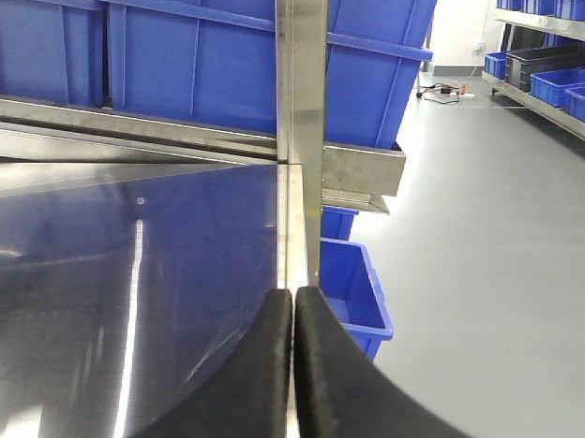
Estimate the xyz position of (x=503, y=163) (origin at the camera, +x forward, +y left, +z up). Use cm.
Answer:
(284.1, -128.9, 34.1)

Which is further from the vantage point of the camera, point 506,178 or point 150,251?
point 506,178

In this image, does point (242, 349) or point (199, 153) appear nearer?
point (242, 349)

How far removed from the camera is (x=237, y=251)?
0.438 meters

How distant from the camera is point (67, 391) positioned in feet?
0.930

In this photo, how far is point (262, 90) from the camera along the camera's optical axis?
690 mm

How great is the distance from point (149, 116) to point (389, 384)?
0.665 metres

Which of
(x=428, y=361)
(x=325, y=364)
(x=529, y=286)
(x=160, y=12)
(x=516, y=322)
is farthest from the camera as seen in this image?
(x=529, y=286)

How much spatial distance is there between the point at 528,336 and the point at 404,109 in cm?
111.2

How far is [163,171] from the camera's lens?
24.22 inches

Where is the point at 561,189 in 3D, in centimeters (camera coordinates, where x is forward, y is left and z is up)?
(249.0, -143.0, 15.8)

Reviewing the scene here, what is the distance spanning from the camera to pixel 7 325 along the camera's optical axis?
0.334 m

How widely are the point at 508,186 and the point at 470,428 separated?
168.2 centimetres

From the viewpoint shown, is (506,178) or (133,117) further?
(506,178)

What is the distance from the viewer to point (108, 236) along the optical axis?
45.5 cm

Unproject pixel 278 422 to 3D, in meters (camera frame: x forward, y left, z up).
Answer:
(0.064, 0.002, -0.028)

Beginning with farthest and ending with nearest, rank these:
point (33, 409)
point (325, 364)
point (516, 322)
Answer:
point (516, 322)
point (33, 409)
point (325, 364)

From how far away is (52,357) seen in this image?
307 mm

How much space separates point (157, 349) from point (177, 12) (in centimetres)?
48.2

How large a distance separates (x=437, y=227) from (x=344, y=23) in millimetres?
1626

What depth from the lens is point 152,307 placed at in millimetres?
357

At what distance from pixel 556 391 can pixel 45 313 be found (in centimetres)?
136.9

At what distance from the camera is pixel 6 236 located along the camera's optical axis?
449mm
